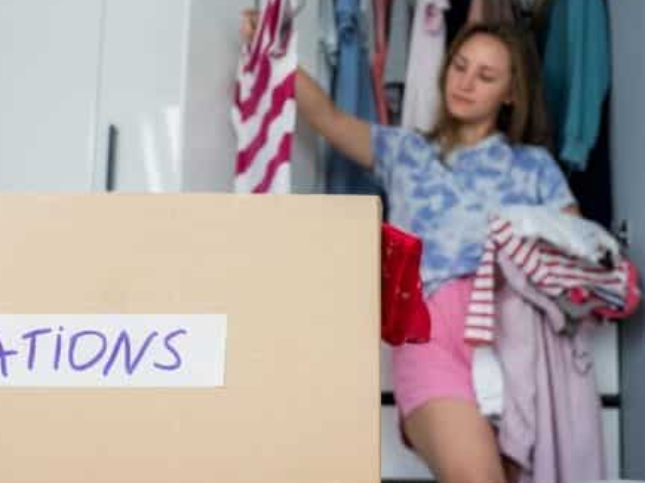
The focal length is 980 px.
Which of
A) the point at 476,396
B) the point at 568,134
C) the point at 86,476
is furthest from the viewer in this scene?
the point at 568,134

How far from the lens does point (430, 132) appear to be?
2341mm

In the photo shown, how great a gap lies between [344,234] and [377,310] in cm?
6

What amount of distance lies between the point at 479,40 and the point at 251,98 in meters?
0.54

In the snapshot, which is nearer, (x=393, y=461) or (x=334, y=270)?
(x=334, y=270)

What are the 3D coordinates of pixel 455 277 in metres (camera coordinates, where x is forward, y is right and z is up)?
(2.08, 0.28, -0.08)

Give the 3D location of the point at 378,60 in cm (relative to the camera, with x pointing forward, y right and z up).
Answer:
(269, 15, 49)

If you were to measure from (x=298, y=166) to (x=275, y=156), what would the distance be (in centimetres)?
27

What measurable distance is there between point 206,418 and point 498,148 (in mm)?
1696

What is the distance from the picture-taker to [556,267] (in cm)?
204

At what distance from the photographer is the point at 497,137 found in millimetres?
2290

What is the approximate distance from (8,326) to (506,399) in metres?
1.50

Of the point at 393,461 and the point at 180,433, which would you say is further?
the point at 393,461

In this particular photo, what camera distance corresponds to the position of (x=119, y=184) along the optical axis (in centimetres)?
248

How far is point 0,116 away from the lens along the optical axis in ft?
8.16

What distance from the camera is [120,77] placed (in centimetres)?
251

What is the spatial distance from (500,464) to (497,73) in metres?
0.88

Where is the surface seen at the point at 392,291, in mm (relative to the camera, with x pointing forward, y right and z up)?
(783, 54, -39)

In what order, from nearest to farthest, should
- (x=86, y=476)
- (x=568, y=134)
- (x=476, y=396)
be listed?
(x=86, y=476) < (x=476, y=396) < (x=568, y=134)

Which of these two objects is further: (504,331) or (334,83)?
(334,83)

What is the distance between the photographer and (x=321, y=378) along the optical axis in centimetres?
67

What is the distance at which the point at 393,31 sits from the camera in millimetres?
2700

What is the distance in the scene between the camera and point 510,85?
231 cm
